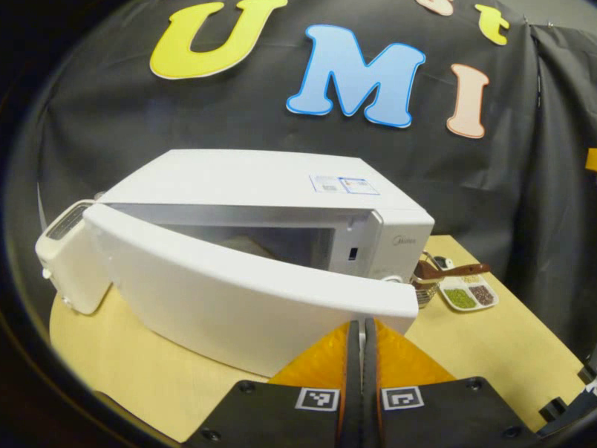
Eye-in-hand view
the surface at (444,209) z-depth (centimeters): 72
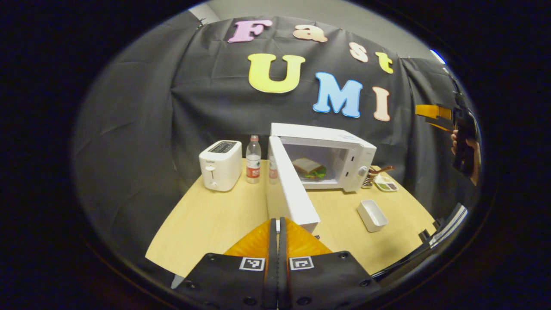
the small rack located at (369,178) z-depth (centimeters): 60
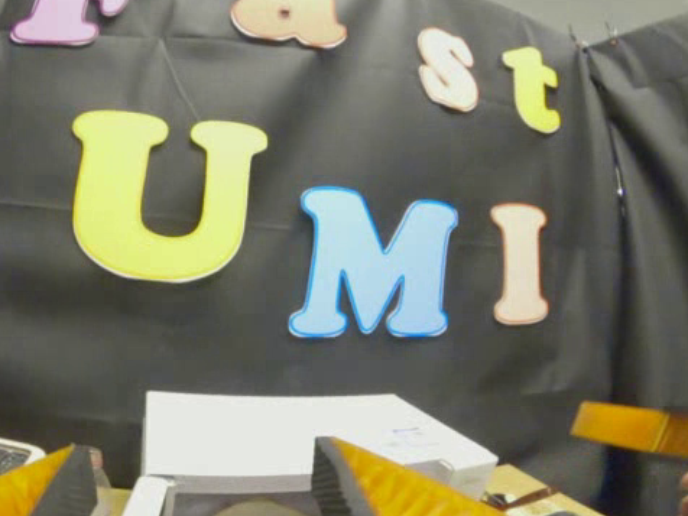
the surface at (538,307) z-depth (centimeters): 111
